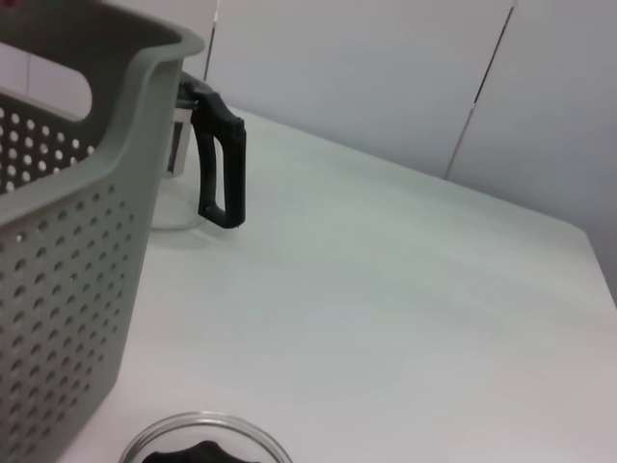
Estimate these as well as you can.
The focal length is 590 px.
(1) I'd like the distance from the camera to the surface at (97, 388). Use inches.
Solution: The surface at (97, 388) sits about 11.3 inches away.
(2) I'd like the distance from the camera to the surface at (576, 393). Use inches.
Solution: The surface at (576, 393) sits about 17.5 inches away.
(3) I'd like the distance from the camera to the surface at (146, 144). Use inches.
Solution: The surface at (146, 144) sits about 9.5 inches away.
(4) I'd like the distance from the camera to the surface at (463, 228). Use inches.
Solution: The surface at (463, 228) sits about 27.1 inches away.
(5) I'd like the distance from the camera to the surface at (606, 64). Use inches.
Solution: The surface at (606, 64) sits about 29.6 inches away.
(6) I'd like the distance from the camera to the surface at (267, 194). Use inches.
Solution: The surface at (267, 194) sits about 24.8 inches away.
